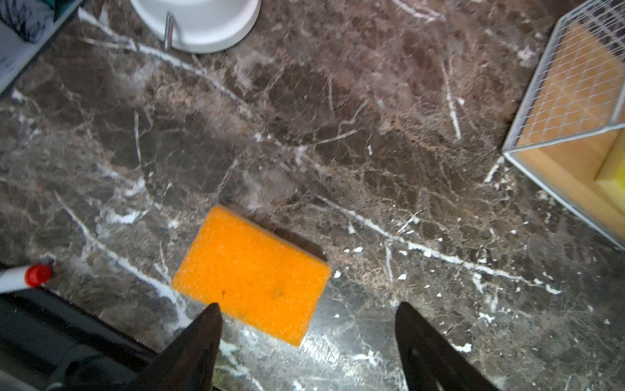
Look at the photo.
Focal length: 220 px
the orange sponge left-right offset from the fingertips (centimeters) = left by 5
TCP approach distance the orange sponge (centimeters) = 7
